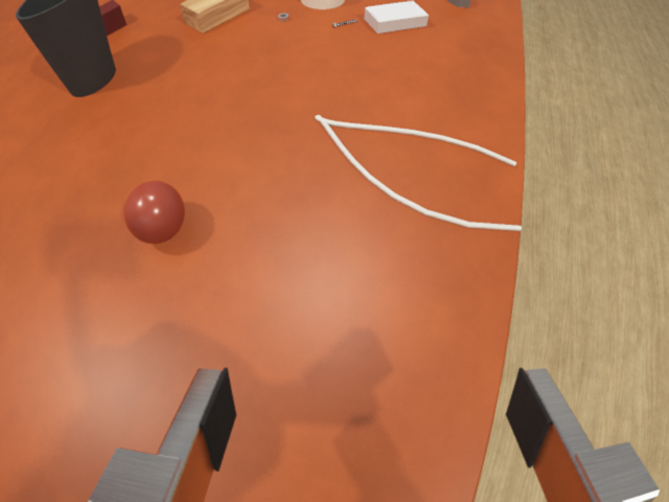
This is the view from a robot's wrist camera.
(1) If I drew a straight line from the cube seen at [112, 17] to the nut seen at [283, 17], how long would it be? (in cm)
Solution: I'd say 19.9 cm.
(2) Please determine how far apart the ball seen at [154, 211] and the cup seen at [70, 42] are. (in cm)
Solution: Roughly 19.8 cm in a straight line.
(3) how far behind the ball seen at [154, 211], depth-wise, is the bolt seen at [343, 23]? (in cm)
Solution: Roughly 14.1 cm farther from the camera.
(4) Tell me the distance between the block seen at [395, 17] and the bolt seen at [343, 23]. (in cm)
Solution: Close to 5.2 cm.
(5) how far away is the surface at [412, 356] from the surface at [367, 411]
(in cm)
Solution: It's about 4.0 cm.
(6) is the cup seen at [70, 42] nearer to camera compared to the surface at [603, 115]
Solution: Yep.
